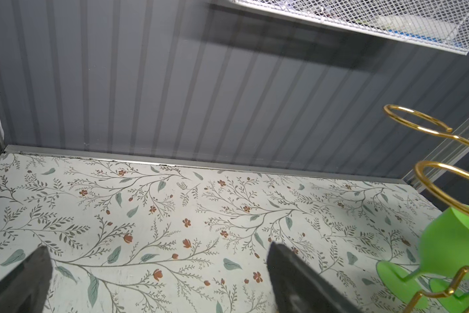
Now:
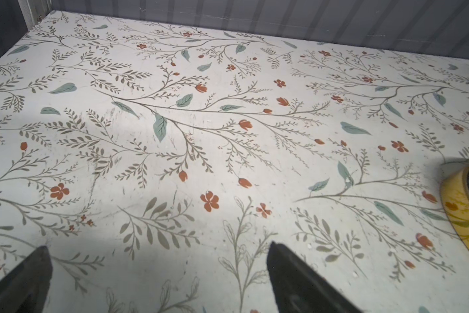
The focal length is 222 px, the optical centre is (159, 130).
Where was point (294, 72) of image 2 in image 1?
[198, 208]
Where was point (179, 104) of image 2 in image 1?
[109, 260]
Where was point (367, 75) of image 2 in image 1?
[247, 204]
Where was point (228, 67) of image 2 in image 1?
[150, 209]
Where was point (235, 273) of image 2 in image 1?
out of view
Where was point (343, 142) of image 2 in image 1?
[222, 280]
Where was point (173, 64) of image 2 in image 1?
[108, 212]
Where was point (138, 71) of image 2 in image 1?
[79, 225]
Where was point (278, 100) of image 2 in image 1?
[183, 242]
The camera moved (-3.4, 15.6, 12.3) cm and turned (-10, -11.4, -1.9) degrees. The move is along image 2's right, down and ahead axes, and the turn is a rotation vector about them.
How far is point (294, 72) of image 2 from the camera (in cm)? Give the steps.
In image 1: (198, 208)
Lens distortion: small, but non-square pixels can throw off triangulation
Depth ≈ 33.0 cm
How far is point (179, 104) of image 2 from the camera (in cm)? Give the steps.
In image 1: (109, 260)
Lens distortion: small, but non-square pixels can throw off triangulation
Depth ≈ 26.5 cm
